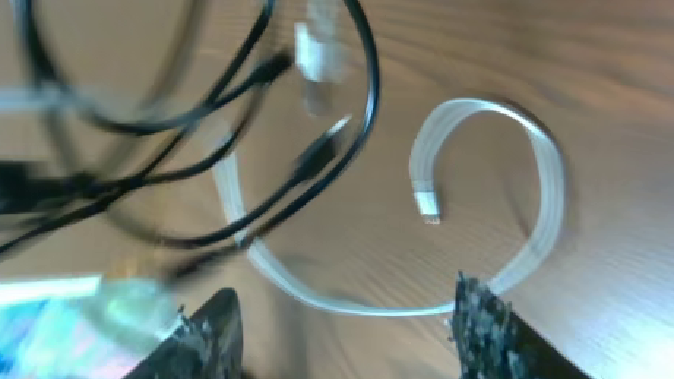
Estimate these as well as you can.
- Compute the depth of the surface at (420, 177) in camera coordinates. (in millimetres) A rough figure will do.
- 352 mm
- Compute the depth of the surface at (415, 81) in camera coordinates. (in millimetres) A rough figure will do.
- 357 mm
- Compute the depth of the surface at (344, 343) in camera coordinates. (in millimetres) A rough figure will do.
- 432 mm
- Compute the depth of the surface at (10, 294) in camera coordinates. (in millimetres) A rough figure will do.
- 861 mm
